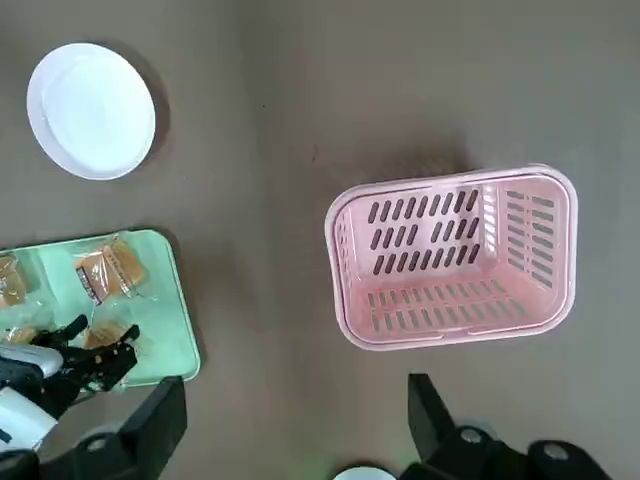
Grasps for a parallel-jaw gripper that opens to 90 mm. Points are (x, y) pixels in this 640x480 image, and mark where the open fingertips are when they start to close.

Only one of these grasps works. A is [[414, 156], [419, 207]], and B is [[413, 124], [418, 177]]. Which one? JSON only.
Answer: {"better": "A", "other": "finger_hits_object"}

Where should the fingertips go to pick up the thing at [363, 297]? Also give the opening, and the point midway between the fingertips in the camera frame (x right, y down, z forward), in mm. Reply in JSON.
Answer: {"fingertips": [[435, 165], [436, 193]], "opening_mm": 32, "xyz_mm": [134, -72, 451]}

